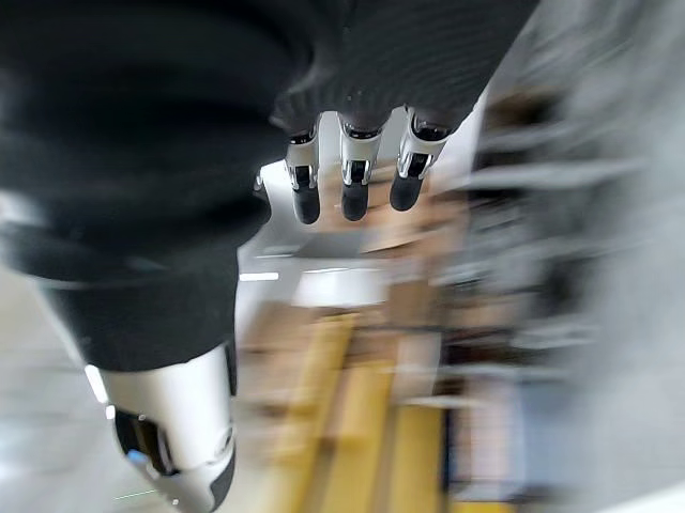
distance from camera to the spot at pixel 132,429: 15.6 centimetres.
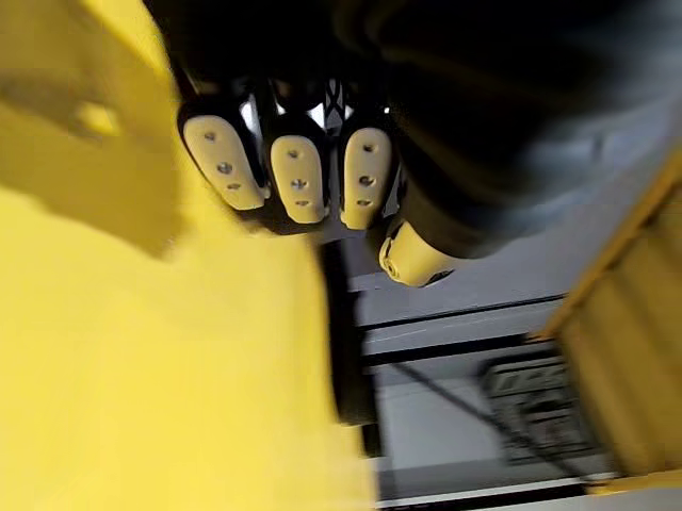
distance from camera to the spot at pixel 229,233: 18.2 centimetres.
